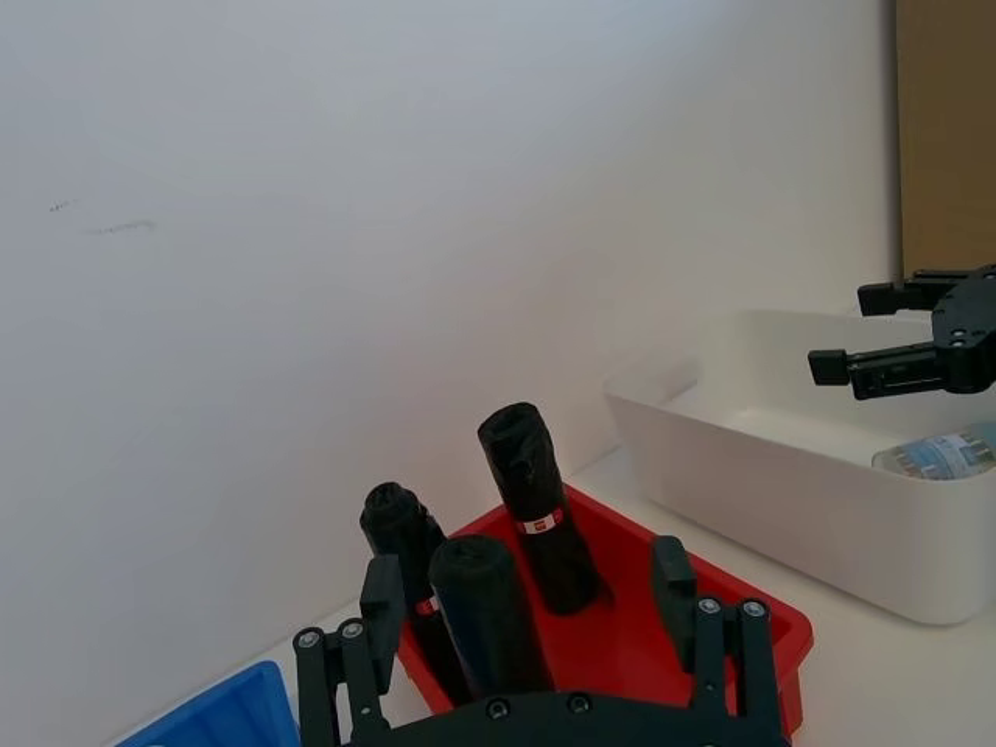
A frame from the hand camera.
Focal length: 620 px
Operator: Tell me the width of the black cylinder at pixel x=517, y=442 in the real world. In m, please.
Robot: 0.038 m.
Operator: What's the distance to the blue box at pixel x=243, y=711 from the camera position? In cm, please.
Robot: 39.0 cm.
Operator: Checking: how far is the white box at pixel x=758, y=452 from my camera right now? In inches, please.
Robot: 15.7 in.
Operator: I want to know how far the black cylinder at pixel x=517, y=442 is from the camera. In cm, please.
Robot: 39.4 cm.
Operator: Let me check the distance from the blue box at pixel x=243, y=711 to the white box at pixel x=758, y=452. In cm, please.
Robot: 37.3 cm.
